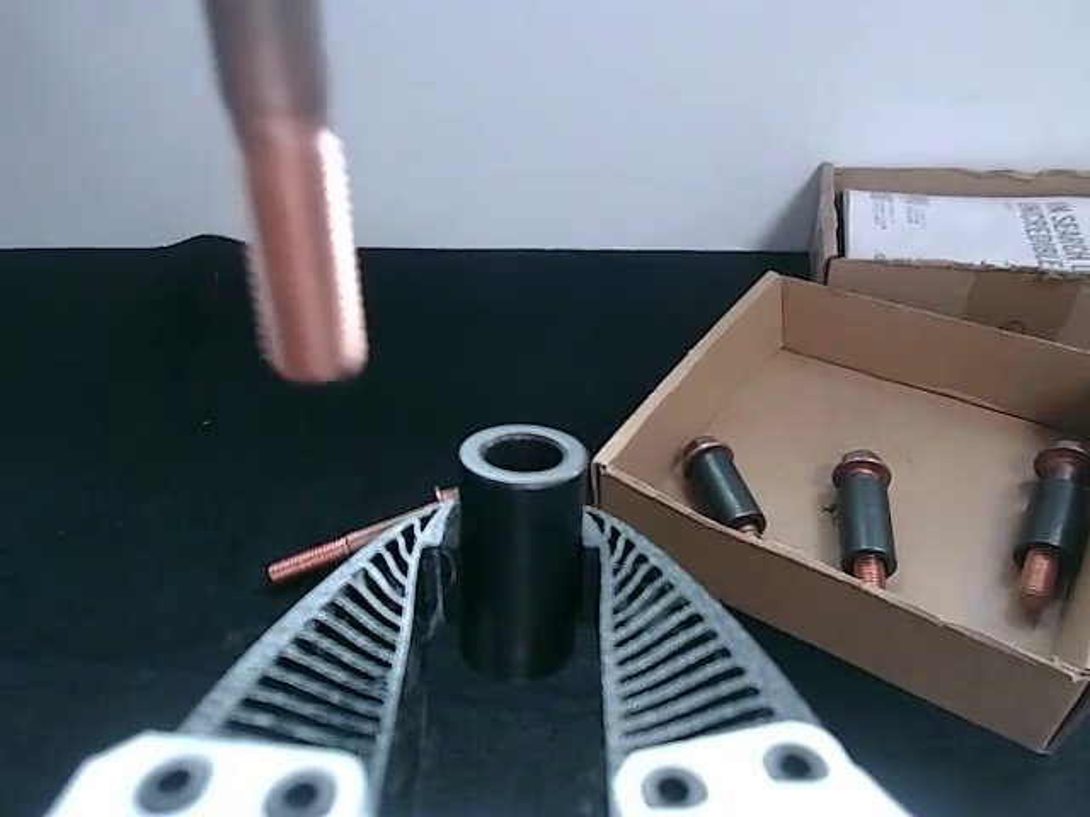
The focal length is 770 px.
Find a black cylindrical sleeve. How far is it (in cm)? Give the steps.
Position in the image: (523, 571)
Endpoints: (460, 552), (583, 552)
Size in pixels = 583 - 460 = 123 px
True size: about 1.9 cm
Distance from the camera = focal length * true size / size in pixels = 770 * 1.9 / 123 = 11.9 cm
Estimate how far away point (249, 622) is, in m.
0.285
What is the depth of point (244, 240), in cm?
52.0
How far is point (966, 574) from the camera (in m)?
0.265
